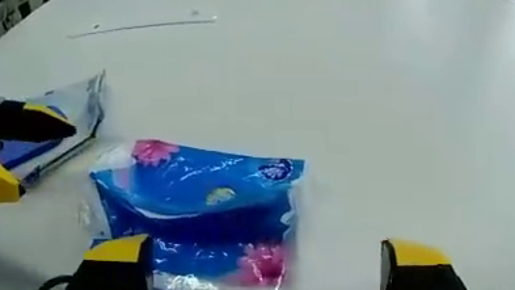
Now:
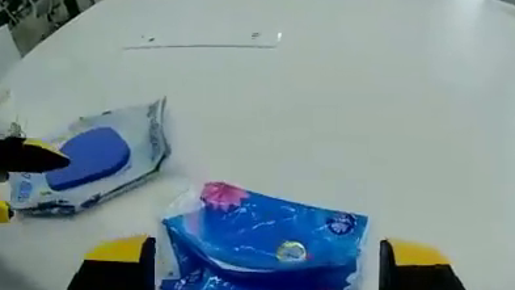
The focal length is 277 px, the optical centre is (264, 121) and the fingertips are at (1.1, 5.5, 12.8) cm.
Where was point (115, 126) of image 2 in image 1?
[57, 103]
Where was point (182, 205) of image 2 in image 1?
[112, 161]
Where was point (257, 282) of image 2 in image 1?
[189, 233]
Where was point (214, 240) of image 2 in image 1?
[143, 192]
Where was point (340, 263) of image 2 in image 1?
[271, 202]
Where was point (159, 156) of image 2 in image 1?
[94, 122]
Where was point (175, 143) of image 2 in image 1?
[111, 111]
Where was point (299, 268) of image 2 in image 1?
[227, 209]
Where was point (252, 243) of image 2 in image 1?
[181, 192]
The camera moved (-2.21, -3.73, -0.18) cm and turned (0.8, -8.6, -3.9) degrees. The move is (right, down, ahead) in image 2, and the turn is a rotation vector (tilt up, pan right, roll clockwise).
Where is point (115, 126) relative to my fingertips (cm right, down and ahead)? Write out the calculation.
Same point in image 1: (57, 103)
Lens distortion: too large to triangulate
Estimated depth ≈ 28.3 cm
Right of the camera ≈ -17.0 cm
Down from the camera ≈ 0.6 cm
From the fingertips = (right, down, depth) − fingertips = (-17.0, 0.6, 28.3) − (1.1, 5.5, 12.8) = (-18.1, -4.9, 15.5) cm
Between the fingers? no
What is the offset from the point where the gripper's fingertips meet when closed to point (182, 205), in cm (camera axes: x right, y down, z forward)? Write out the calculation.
Same point in image 1: (112, 161)
Lens distortion: significant, but it mostly cancels in the depth
Corrected for the turn = (112, 161) rotated by (-0.8, 8.6, 3.9) degrees = (160, 154)
Shift in y = 154 − 205 = -51 px
Pixels from centre = 154 − 121 = 33 px
Depth = (focal length × move down − pixels from centre × move ahead) ÷ shift = (277 × (-3.73) − 33 × (-0.18)) ÷ (-51) = (-1033.21 − (-5.94)) ÷ (-51) = -1027.27 ÷ (-51) = 20.1 cm
Right of the camera ≈ -6.3 cm
Down from the camera ≈ 6.5 cm
From the fingertips = (right, down, depth) − fingertips = (-6.3, 6.5, 20.1) − (1.1, 5.5, 12.8) = (-7.4, 1.0, 7.3) cm
Between the fingers? no
